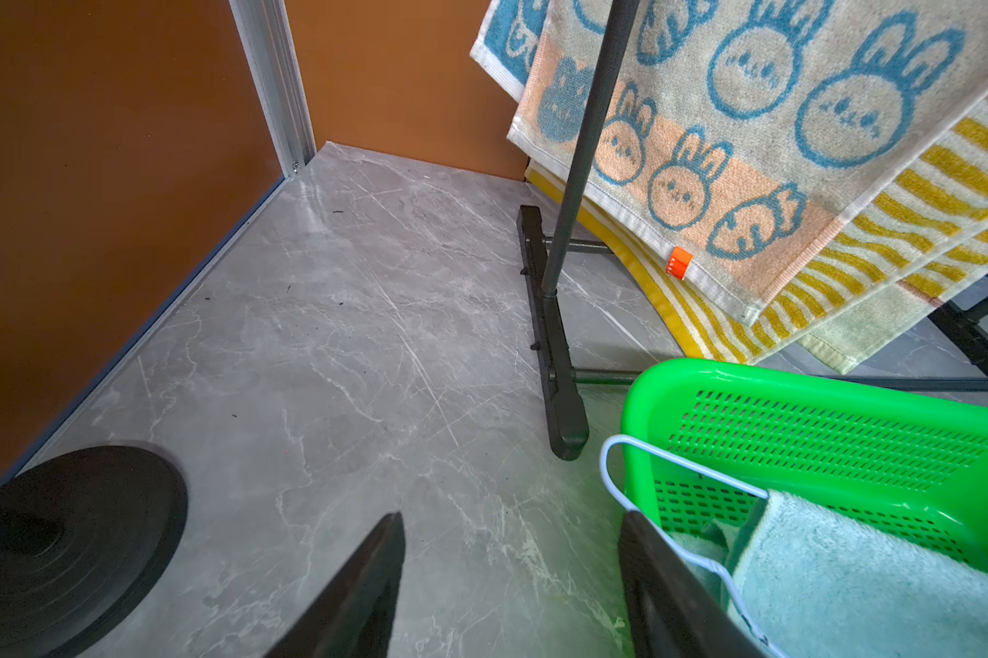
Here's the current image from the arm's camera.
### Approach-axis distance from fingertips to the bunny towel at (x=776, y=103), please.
About 191 millimetres.

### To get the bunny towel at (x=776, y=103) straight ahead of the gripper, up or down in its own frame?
You'd move up.

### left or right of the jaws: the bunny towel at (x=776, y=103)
Easy: right.

